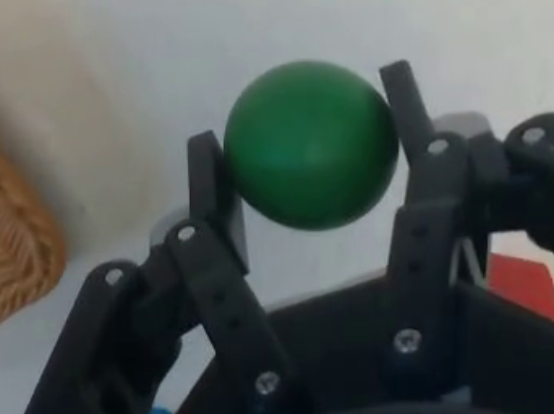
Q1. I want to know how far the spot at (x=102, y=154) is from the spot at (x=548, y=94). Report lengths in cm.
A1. Looks like 21 cm.

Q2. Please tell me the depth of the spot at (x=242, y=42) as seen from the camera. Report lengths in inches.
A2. 17 in.

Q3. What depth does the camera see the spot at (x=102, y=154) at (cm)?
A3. Roughly 47 cm from the viewpoint.

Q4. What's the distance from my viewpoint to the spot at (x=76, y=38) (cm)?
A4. Looks like 44 cm.

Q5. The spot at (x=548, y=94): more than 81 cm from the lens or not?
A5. No

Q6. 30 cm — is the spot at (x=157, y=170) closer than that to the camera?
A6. No

